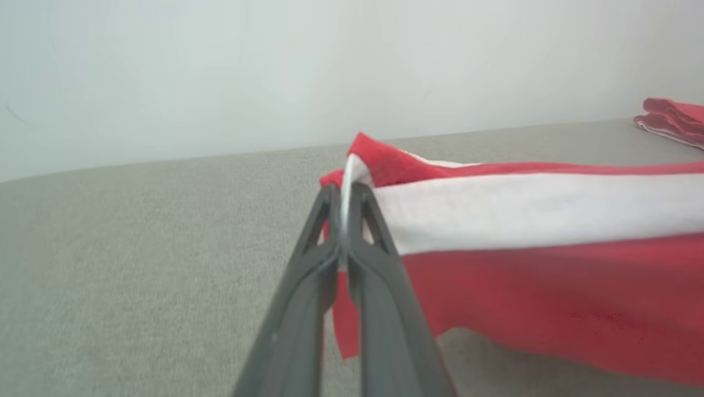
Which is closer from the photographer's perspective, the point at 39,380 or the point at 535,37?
the point at 39,380

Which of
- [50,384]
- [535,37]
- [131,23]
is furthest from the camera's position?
[535,37]

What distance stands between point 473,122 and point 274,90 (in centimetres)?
35.7

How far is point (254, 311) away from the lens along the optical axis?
0.784ft

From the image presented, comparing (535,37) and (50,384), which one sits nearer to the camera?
(50,384)

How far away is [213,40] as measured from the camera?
0.515 meters

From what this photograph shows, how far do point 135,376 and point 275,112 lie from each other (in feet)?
1.475

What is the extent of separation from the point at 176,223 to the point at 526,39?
61.3 centimetres

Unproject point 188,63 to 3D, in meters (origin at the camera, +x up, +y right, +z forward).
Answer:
(0.193, -0.233, 0.522)

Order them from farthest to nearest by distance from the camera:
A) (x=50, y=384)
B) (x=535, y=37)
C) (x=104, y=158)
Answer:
(x=535, y=37) → (x=104, y=158) → (x=50, y=384)

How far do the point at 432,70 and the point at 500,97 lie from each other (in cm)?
14.6

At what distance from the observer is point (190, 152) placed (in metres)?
0.582

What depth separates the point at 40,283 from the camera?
25.8 centimetres

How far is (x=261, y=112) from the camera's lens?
58.3 cm

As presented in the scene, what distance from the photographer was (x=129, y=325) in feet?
0.753

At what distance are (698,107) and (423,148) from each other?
382mm

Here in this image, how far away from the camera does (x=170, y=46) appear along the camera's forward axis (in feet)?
1.658

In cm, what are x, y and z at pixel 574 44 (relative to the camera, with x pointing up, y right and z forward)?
(26.9, 39.0, 65.5)

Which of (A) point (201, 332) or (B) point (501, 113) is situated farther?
(B) point (501, 113)

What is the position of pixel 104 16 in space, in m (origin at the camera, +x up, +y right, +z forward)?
(0.239, -0.326, 0.467)

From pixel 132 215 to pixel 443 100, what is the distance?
1.678 feet

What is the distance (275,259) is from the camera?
276mm

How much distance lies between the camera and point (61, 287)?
25.5 centimetres
